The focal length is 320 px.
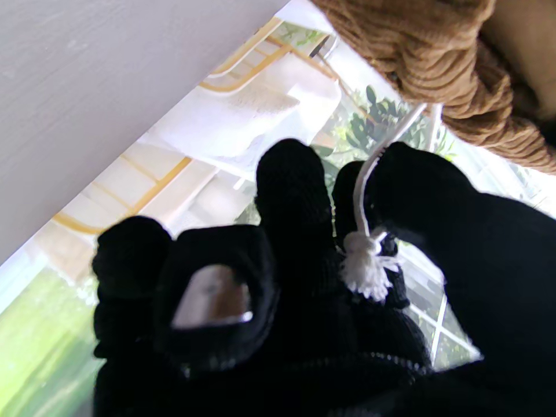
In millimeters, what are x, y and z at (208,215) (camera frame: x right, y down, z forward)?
(-103, 11, 475)

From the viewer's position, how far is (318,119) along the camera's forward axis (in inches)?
23.16

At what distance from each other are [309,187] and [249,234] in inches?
1.43

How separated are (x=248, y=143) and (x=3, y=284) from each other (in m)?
0.361

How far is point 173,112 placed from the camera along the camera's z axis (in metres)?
0.486

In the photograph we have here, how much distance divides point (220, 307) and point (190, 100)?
1.610 ft

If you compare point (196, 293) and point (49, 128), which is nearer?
point (196, 293)

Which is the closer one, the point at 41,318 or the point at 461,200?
the point at 461,200

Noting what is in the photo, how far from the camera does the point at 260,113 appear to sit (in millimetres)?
536

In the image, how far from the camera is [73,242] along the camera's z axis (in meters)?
0.407

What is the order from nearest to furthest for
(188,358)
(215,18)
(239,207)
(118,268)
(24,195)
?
(188,358)
(118,268)
(24,195)
(215,18)
(239,207)

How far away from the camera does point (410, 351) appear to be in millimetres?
88

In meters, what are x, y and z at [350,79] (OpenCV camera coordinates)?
(0.155, -0.276, 0.665)

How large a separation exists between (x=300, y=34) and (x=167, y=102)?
0.327 m

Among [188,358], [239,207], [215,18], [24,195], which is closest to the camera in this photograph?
[188,358]

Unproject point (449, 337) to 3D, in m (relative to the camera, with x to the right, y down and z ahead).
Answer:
(0.332, 0.251, 0.601)

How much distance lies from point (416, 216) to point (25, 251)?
1.521 ft

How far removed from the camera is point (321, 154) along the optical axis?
23.50 inches

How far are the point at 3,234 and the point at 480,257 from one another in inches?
15.76

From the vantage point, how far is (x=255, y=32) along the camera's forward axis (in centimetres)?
55.9

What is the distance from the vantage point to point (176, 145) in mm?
477

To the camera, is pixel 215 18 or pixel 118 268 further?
pixel 215 18

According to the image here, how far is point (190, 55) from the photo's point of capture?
1.277 feet
